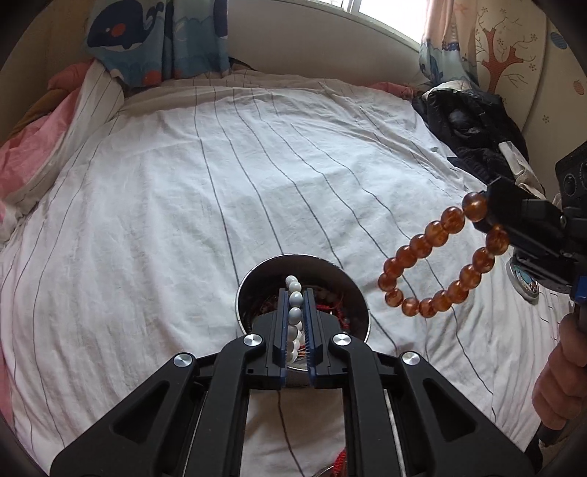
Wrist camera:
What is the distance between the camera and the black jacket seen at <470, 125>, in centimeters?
approx. 50.7 centimeters
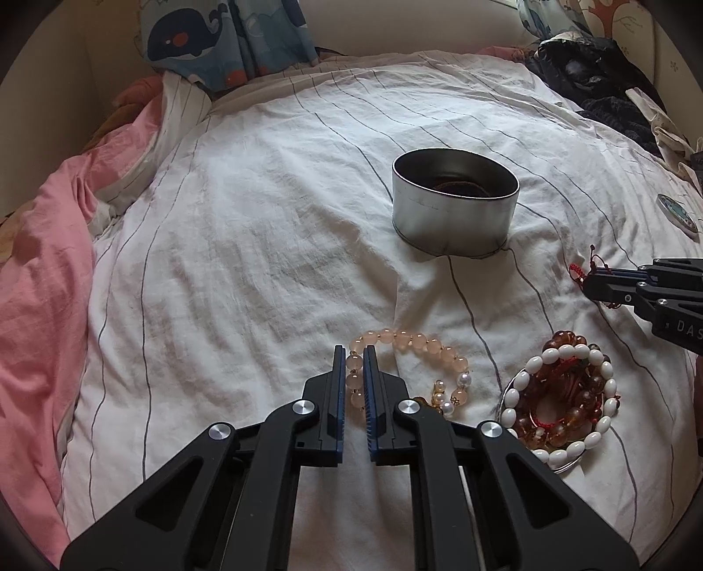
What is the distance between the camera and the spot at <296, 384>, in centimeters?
approx. 12.9 centimeters
